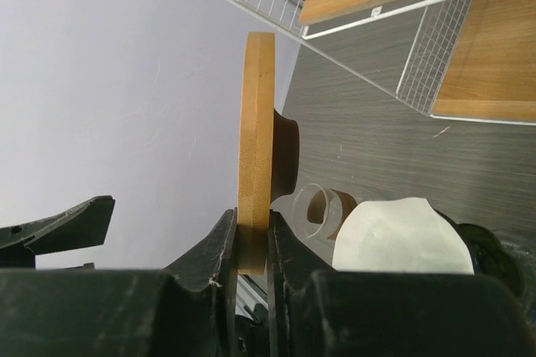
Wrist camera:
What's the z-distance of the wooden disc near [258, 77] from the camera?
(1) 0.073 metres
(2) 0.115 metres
2
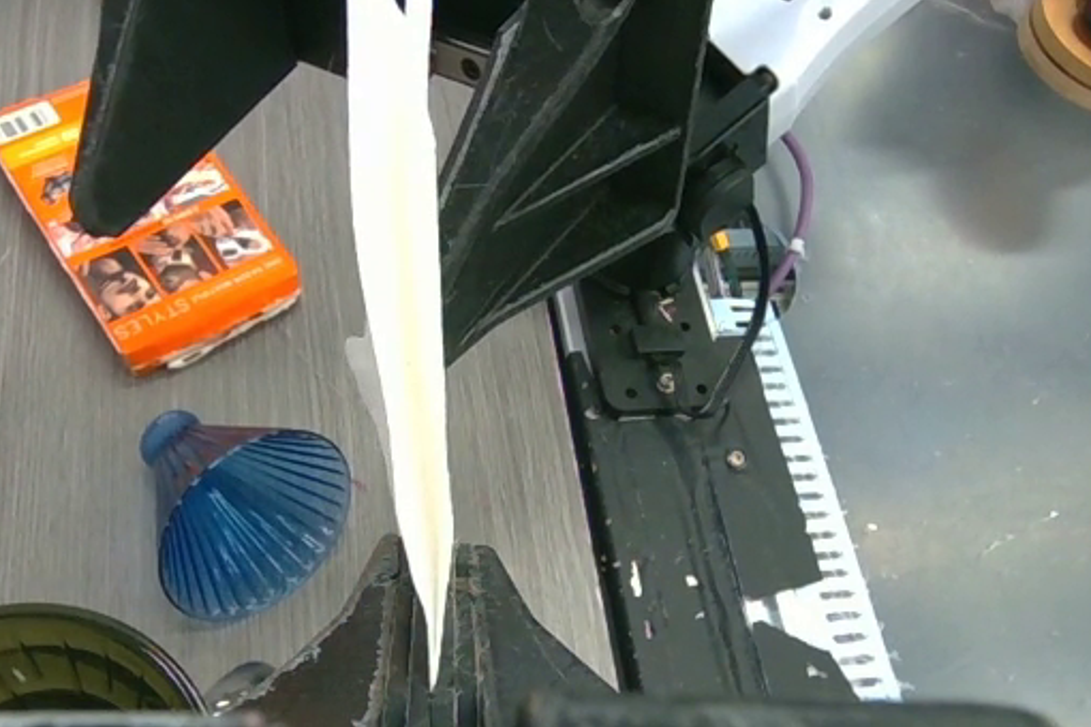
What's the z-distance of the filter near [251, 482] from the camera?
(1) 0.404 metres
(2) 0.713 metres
1
